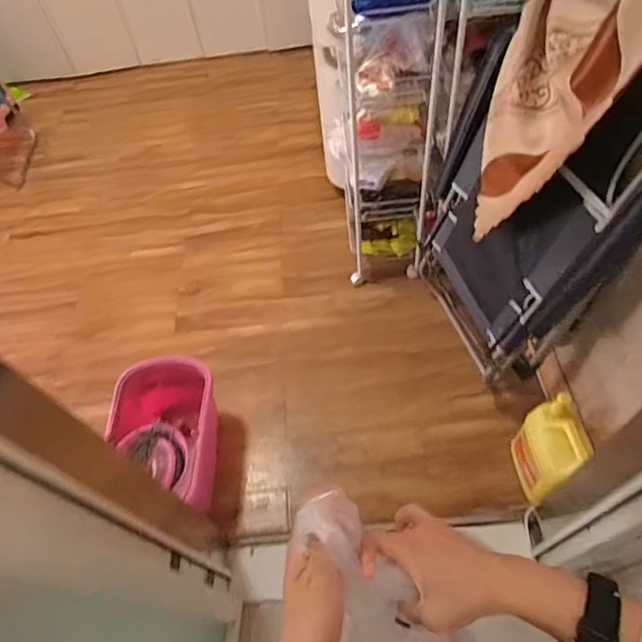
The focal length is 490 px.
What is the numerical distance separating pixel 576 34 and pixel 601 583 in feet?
3.122

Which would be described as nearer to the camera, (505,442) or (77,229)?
(505,442)

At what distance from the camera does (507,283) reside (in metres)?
1.196

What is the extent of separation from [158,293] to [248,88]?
1310 millimetres

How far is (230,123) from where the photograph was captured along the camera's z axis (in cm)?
236.7

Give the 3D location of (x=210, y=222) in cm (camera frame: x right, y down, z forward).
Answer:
(-46.0, -41.4, 202.9)

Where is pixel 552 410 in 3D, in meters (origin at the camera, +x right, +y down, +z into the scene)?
(0.548, 0.211, 1.148)

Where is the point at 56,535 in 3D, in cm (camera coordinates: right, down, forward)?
(-38.4, 31.1, 70.4)

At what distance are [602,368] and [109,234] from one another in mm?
1794

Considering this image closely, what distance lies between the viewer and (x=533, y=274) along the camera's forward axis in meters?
1.116

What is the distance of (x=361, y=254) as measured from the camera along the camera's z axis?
1.719 m

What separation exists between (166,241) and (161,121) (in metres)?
0.864

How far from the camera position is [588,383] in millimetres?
1194

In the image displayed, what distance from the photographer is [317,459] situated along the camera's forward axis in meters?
1.446

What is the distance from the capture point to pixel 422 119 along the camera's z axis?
134.5cm

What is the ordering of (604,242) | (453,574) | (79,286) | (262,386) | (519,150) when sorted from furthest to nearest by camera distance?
(79,286), (262,386), (519,150), (604,242), (453,574)

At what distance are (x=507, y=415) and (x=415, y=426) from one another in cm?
28.5

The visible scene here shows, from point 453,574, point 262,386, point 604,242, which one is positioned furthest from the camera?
point 262,386

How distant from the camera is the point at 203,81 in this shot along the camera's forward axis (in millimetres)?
2599

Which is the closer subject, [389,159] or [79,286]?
[389,159]

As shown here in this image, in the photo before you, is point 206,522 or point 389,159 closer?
point 206,522

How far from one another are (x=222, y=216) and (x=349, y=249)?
614 millimetres

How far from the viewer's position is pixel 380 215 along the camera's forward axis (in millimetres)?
1616
